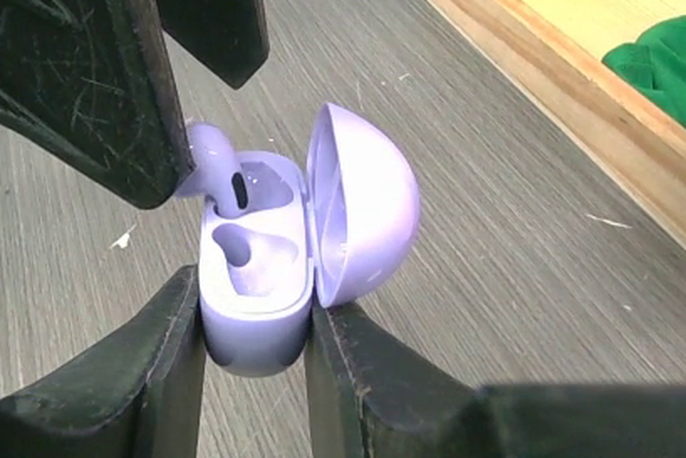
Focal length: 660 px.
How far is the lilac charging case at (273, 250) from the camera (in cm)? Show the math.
True span ≈ 4.5 cm
Opposite edges: (201, 315), (392, 144)
Apparent span = √((392 − 201)² + (315 − 144)²) = 256 px
Distance from the camera = focal length × true span ÷ apparent span = 660 × 4.5 ÷ 256 = 11.6 cm
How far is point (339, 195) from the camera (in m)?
0.118
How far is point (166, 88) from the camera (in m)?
0.106
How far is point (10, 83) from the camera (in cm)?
10.8
